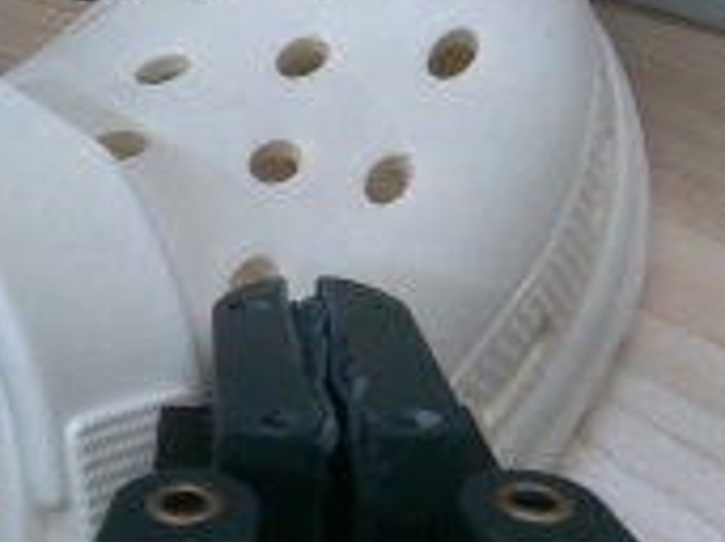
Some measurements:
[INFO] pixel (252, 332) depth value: 0.091 m
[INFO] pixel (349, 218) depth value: 0.116 m
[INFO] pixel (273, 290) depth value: 0.101 m
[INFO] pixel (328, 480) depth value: 0.083 m
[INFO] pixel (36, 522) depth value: 0.082 m
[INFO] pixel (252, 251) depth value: 0.110 m
